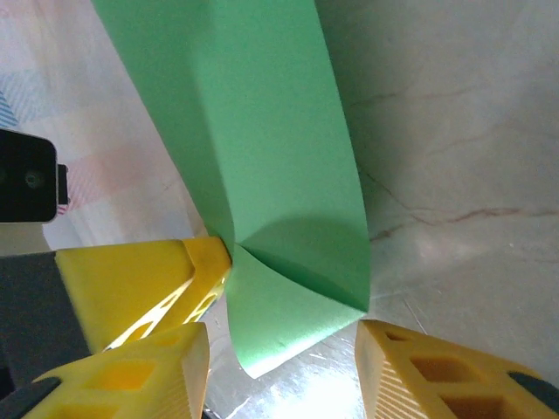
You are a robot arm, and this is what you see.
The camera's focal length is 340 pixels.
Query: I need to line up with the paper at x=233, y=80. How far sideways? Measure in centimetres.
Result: left by 1.3
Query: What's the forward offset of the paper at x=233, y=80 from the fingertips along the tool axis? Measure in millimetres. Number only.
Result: 30
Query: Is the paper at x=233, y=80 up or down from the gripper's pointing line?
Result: up
